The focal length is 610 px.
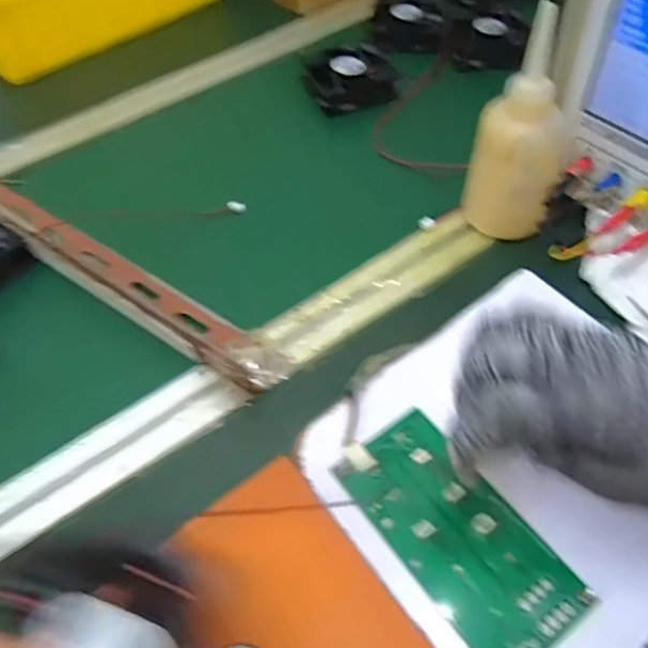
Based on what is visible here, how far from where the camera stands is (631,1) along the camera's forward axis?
36.3 centimetres

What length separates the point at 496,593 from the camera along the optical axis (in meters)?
0.305

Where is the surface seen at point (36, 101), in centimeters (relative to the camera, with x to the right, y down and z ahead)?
(-32.7, -25.3, 69.1)

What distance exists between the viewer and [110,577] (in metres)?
0.260

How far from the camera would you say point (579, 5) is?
1.262ft

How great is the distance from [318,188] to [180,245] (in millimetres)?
139

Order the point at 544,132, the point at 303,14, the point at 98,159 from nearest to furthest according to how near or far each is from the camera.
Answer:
1. the point at 544,132
2. the point at 98,159
3. the point at 303,14

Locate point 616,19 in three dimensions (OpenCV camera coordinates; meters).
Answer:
(0.184, -0.191, 0.376)

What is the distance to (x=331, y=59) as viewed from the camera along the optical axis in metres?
0.606

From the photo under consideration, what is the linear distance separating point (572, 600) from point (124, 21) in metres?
0.709

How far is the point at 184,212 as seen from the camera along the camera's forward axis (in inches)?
22.27

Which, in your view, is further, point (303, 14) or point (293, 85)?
point (303, 14)

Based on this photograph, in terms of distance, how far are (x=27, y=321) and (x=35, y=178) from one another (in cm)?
14.0

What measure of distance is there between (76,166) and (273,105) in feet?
0.638

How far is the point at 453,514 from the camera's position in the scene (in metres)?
0.328

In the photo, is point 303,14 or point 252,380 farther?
point 303,14

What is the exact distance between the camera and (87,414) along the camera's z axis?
20.23 inches

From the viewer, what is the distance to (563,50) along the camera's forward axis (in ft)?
1.344

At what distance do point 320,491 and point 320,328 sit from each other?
128 millimetres

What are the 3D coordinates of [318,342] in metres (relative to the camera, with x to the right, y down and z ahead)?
(-0.004, 0.012, 0.426)

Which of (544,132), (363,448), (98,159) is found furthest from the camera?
(98,159)

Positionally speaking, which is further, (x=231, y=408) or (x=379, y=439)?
(x=231, y=408)

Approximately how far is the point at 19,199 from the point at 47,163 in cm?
4.6
